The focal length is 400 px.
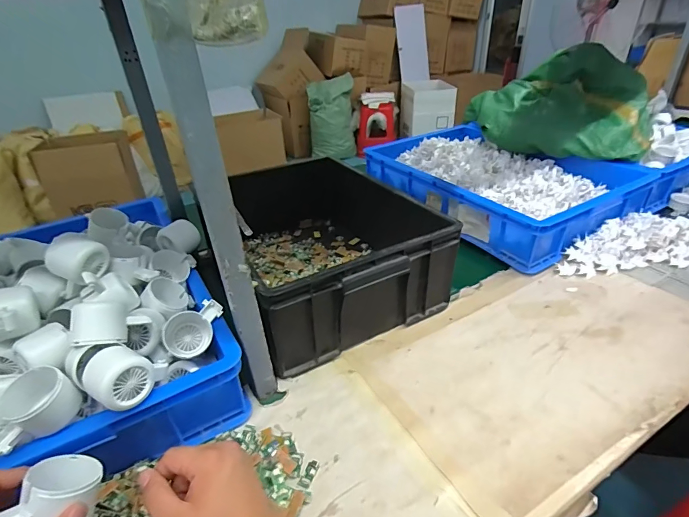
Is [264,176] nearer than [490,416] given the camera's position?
No

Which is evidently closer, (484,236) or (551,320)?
(551,320)

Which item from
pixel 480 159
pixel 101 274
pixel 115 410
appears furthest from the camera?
pixel 480 159

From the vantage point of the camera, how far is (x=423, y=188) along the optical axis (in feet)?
3.290

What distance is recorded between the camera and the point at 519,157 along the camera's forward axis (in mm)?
1114

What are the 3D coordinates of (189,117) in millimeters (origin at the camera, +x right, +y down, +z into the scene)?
(-140, -126, 355)

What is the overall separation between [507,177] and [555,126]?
187mm

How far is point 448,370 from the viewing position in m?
0.601

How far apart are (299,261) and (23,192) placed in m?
2.234

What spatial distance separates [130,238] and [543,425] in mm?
700

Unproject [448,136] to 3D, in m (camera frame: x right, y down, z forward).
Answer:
(0.316, -0.371, 1.223)

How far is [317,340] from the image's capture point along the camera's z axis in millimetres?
593

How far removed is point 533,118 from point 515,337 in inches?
25.89

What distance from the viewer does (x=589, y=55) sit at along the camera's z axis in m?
1.029

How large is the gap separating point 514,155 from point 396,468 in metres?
0.914

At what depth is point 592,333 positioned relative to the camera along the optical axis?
0.668 metres

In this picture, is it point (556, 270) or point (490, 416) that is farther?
point (556, 270)

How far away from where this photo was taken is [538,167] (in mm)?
1064

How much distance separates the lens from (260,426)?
0.528 meters

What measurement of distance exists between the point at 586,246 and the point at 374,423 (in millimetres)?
609

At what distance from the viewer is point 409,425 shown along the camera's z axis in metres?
0.525

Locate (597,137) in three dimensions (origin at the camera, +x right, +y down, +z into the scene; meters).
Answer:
(0.609, -0.291, 0.973)

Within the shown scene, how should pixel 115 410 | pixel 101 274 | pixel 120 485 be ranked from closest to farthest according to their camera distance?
pixel 115 410, pixel 120 485, pixel 101 274
